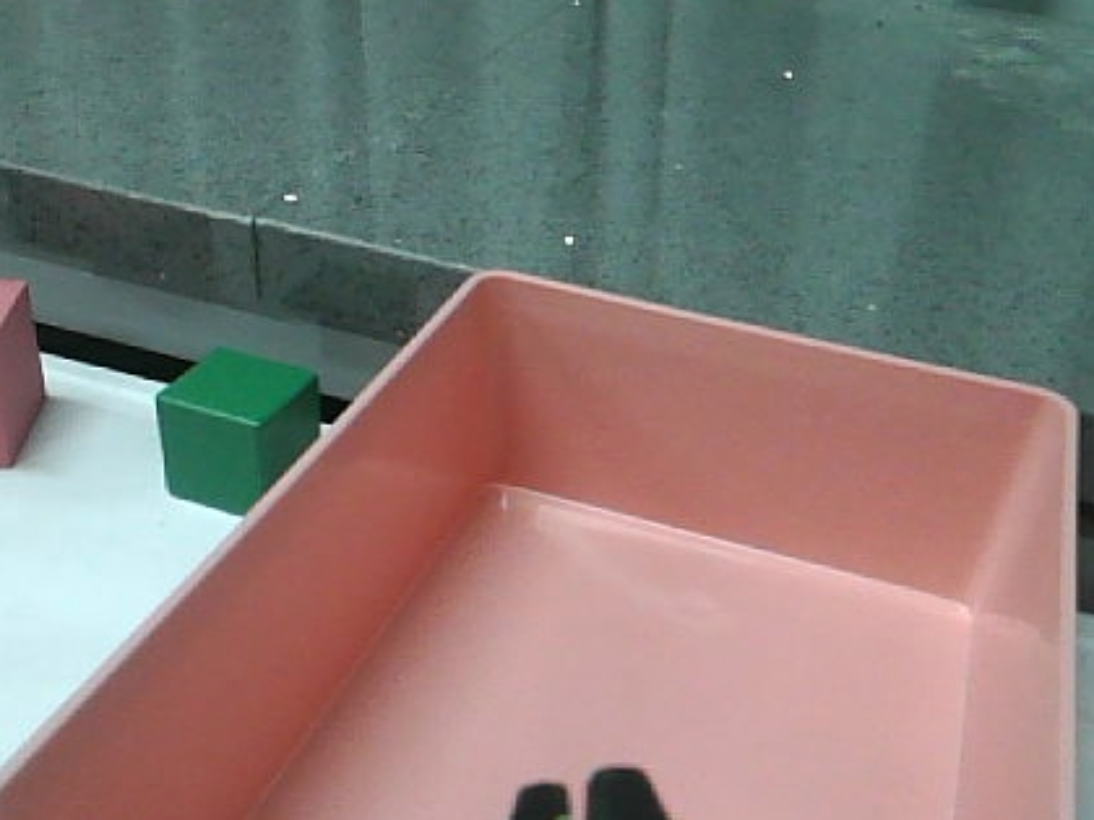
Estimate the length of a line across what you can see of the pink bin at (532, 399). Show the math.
True span ≈ 25.2 cm
Edge pixels: (84, 685), (1075, 744)
Apparent span = √((1075 - 84)² + (744 - 685)²) = 993 px
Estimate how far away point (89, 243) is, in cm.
58.4
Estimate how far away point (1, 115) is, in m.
0.619
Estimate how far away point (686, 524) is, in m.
0.551
